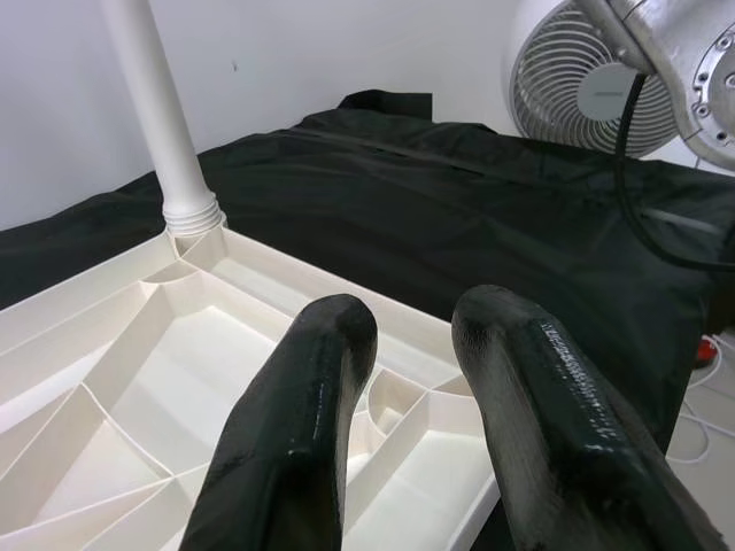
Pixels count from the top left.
1. How far away does the white fan at <598, 80> sit from the point where this was shot? No need to be exact. Say it as you would aloud.
Fifty-seven centimetres
2. In the actual world, the white fan at <598, 80> is how far from point <380, 506>? No need to be exact. Say it as you would aloud.
Fifty-six centimetres
3. For this image, determine the depth of point <442, 466>. No need to be exact. Say it as you would aloud.
Twenty-three centimetres
4. distance from camera to point <198, 338>? No need to be exact. Say it as you would aloud.
Thirty-three centimetres
5. How far is point <198, 338> from point <347, 129>? No need to be exact. Say it as you would aloud.
Forty-seven centimetres
6. Answer this for the image: point <167, 82> closer to the camera than point <347, 129>?
Yes
7. Tell me how far into the scene point <380, 506> sits, measured from the camera. No need to be exact. Say it as you would aloud.
Twenty-one centimetres
